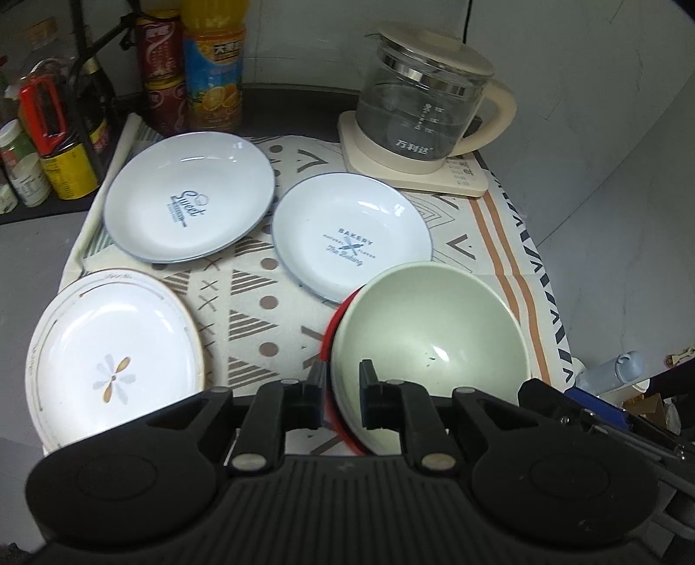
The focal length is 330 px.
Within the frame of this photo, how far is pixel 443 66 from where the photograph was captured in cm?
27.0

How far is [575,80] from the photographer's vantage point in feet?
1.362

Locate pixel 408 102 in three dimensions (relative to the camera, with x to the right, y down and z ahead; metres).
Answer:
(0.074, -0.214, 0.318)

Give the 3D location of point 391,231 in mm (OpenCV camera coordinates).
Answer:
(56, -71, 378)

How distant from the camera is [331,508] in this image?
0.047 metres

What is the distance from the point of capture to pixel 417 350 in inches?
11.00

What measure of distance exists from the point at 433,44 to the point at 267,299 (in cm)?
34.1

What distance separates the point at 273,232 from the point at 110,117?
0.295 m

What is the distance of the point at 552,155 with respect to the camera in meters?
0.619

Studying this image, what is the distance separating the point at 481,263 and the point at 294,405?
363 millimetres

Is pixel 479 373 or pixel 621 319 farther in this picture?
pixel 621 319

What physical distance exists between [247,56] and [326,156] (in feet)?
0.684

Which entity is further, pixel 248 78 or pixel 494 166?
pixel 494 166

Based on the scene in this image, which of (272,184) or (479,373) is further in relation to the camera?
(272,184)

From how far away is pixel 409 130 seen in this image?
13.60 inches

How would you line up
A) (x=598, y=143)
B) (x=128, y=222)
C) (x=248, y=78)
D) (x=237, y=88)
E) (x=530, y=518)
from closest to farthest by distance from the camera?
(x=530, y=518)
(x=128, y=222)
(x=237, y=88)
(x=248, y=78)
(x=598, y=143)

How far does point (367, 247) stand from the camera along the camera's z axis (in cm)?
36.3

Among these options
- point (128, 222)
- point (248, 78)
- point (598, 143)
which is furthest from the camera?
point (598, 143)

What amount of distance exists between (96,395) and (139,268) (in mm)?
141

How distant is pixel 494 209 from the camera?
45.4 centimetres

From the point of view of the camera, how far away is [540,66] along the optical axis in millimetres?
403

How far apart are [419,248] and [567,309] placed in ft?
2.845

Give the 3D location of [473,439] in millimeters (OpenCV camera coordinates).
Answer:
(34, 39, 74)
